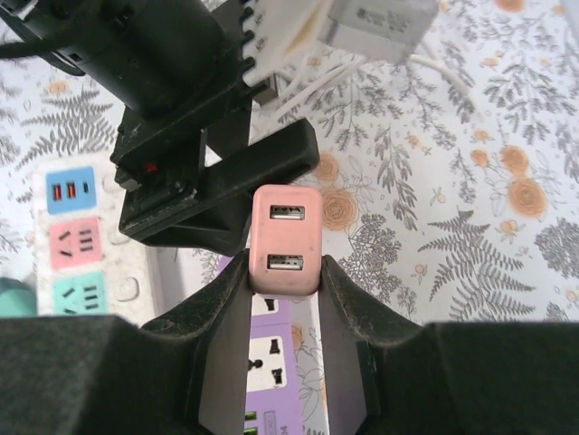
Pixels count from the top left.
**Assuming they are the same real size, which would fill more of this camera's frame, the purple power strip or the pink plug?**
the pink plug

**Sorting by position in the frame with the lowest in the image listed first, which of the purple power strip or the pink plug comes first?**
the purple power strip

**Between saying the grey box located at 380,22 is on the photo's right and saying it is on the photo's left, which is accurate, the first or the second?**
the first

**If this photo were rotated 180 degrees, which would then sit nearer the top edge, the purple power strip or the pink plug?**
the purple power strip

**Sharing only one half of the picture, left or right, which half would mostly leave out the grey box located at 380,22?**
left

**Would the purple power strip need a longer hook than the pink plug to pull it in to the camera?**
yes

